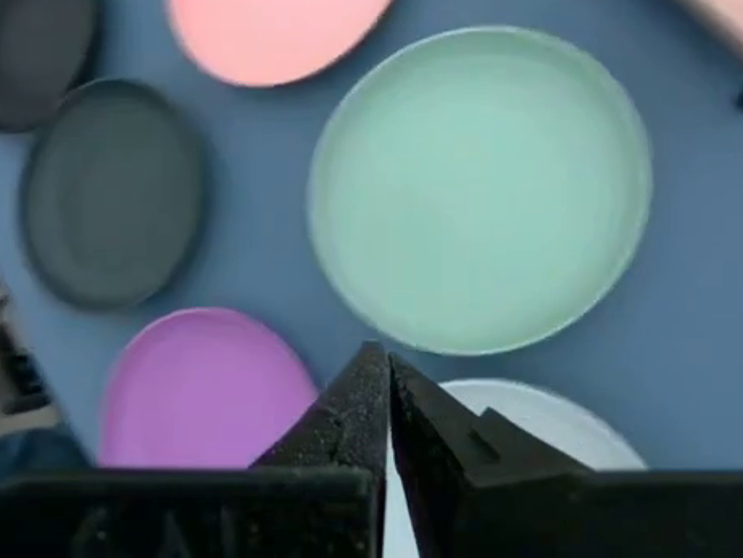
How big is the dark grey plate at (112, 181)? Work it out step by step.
Actual size ≈ 18.5 cm
Edge pixels: (112, 81), (112, 307)
Apparent size = 307 − 81 = 226 px
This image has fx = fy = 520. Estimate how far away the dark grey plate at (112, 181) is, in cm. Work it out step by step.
Distance from the camera = focal length × actual size ÷ apparent size = 520 × 18.5 ÷ 226 = 42.6 cm
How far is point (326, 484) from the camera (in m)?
0.035
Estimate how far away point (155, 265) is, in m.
0.418
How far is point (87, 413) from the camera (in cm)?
43.8
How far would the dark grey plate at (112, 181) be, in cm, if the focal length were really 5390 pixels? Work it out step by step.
Distance from the camera = focal length × actual size ÷ apparent size = 5390 × 18.5 ÷ 226 = 441.2 cm
